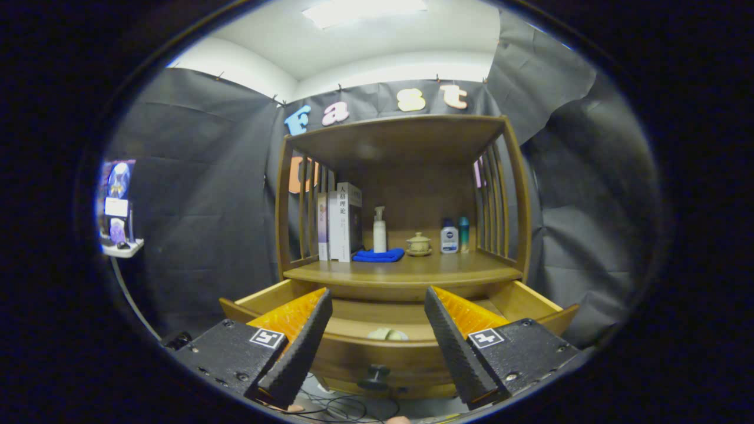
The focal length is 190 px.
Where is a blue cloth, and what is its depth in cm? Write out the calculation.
Pixel: (365, 255)
Edge pixels: (353, 257), (402, 254)
Span in the image = sqrt((402 - 353)**2 + (257 - 254)**2) = 49 px
True span ~ 15.0 cm
Distance = focal length * true span / span in the image = 190 * 15.0 / 49 = 58.2 cm
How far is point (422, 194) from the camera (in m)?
0.672
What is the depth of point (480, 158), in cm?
53.9
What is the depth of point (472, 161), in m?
0.597
